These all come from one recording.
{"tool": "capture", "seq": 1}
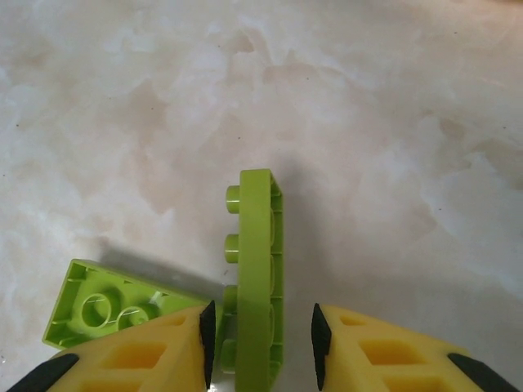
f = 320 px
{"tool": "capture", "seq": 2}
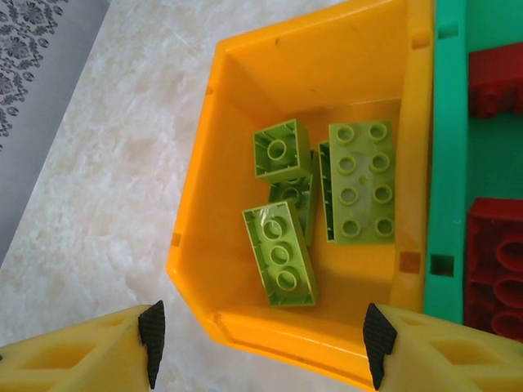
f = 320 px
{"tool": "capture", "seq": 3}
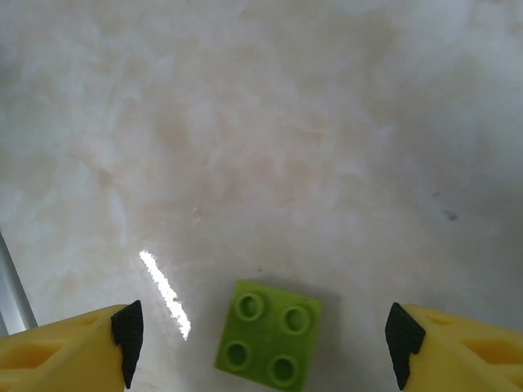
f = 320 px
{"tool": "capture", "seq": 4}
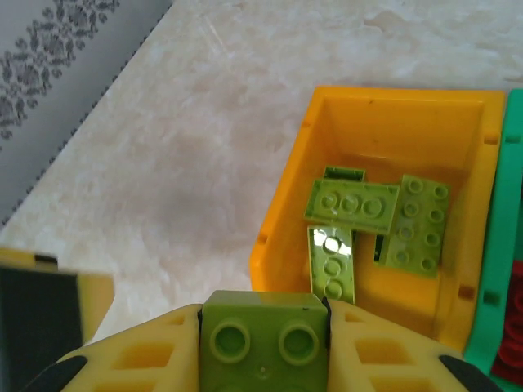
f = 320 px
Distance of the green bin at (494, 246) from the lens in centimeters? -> 15.6cm
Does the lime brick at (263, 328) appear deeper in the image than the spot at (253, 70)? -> No
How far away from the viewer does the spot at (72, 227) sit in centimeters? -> 39.7cm
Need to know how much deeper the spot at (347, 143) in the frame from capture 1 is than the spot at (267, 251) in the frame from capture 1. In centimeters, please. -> 3.8cm
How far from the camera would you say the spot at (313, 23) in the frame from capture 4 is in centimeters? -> 38.8cm
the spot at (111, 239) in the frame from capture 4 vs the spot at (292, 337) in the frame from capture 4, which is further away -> The spot at (111, 239) in the frame from capture 4
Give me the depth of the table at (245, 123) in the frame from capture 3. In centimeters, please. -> 15.3cm
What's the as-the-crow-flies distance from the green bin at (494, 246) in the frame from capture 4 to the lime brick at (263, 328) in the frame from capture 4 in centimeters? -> 13.8cm
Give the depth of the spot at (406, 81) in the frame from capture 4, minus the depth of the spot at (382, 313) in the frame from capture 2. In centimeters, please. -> 22.5cm
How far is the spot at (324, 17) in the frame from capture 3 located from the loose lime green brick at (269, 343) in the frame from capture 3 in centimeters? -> 15.3cm
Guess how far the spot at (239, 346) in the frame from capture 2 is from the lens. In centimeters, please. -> 18.2cm
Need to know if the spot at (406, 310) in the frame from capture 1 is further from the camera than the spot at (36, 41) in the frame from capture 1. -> No
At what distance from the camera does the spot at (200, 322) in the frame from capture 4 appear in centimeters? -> 8.2cm
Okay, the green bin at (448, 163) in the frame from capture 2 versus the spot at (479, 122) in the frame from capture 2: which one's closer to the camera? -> The green bin at (448, 163) in the frame from capture 2
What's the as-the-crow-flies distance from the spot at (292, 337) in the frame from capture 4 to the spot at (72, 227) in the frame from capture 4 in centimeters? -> 39.9cm
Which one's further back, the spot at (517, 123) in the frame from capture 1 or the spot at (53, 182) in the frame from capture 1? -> The spot at (53, 182) in the frame from capture 1
